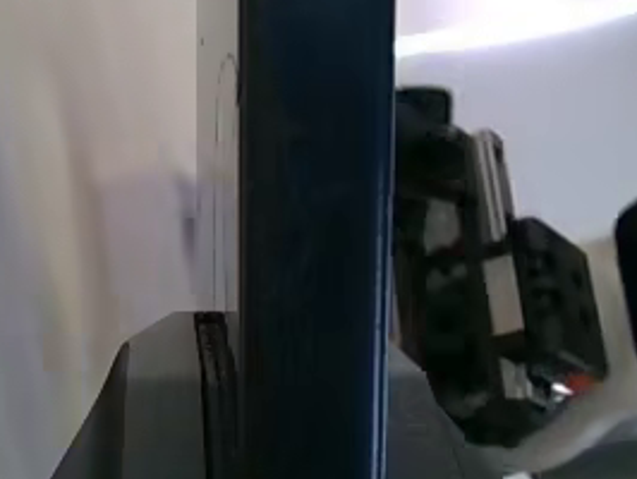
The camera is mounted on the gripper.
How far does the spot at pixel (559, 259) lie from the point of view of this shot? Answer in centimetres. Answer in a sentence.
The spot at pixel (559, 259) sits 23.4 centimeters from the camera.
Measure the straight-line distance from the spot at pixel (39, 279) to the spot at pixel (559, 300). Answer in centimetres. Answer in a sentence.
From the spot at pixel (39, 279) to the spot at pixel (559, 300) it is 12.5 centimeters.
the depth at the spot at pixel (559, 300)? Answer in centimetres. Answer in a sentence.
The depth of the spot at pixel (559, 300) is 22.9 centimeters.
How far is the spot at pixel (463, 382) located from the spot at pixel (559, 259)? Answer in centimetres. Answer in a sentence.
The vector from the spot at pixel (463, 382) to the spot at pixel (559, 259) has a length of 3.7 centimeters.
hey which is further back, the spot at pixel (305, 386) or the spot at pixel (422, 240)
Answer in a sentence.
Of the spot at pixel (305, 386) and the spot at pixel (422, 240), the more distant from the viewpoint is the spot at pixel (422, 240).
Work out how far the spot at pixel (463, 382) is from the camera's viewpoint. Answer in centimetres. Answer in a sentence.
The distance from the camera to the spot at pixel (463, 382) comes out to 23.1 centimeters.
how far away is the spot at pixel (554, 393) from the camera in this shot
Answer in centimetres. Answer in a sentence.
Looking through the camera, the spot at pixel (554, 393) is about 23.1 centimeters away.
